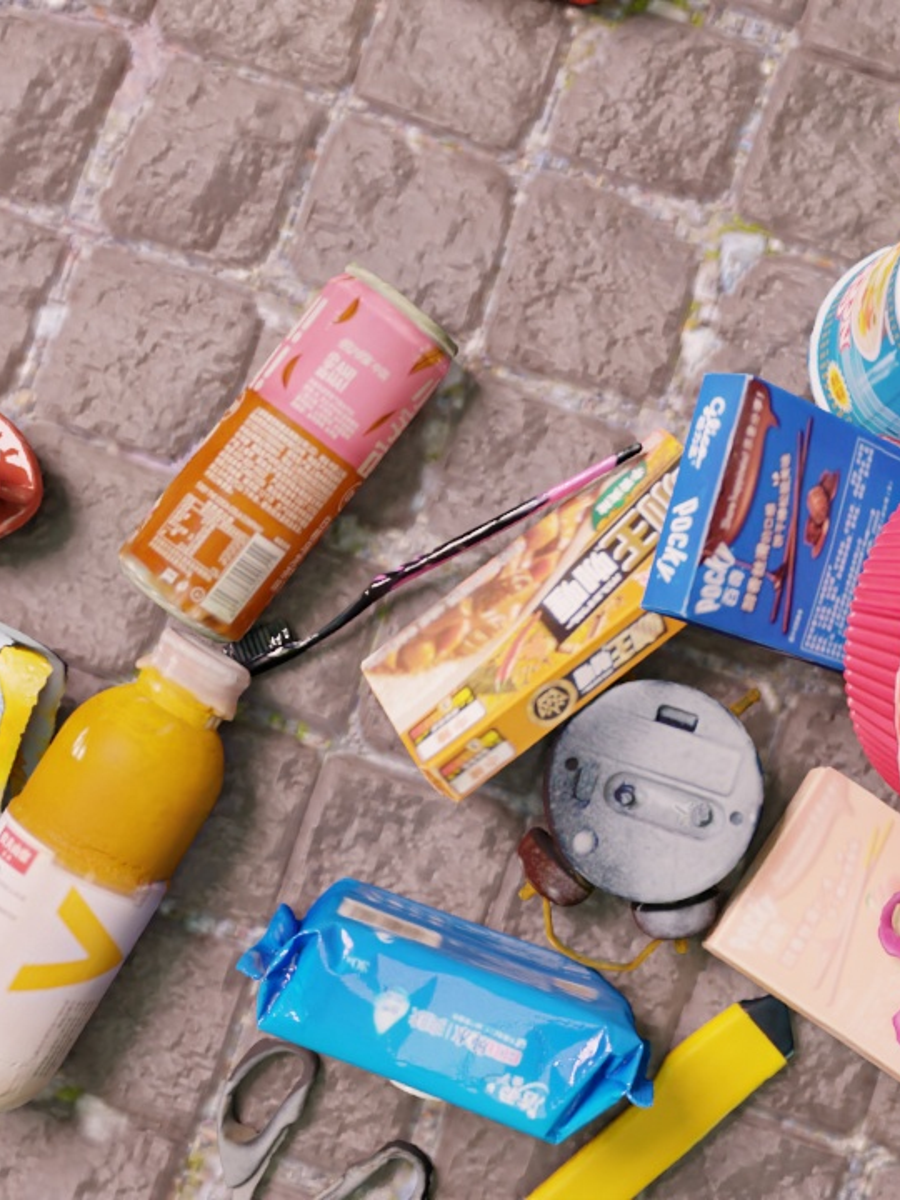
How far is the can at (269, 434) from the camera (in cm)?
59.1
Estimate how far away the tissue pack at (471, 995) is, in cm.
56.5
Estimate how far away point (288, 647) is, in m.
0.595
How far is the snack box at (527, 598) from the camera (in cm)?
58.0
